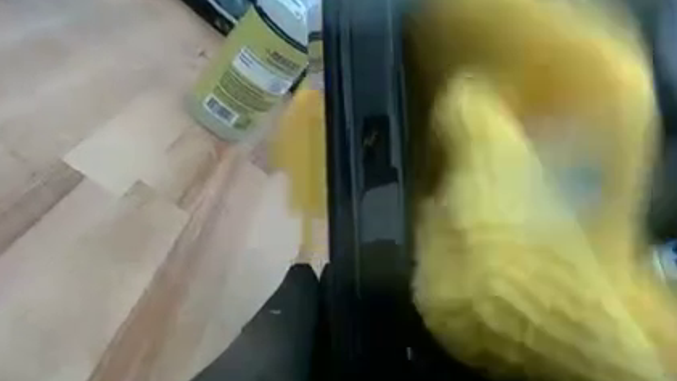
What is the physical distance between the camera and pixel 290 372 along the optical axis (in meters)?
0.062

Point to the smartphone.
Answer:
[359,151]

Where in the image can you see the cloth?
(518, 232)

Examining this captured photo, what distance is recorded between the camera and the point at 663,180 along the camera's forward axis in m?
0.174

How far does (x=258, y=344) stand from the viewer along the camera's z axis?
0.069 metres

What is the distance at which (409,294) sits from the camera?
71 mm

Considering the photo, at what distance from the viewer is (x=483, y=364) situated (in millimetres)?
63
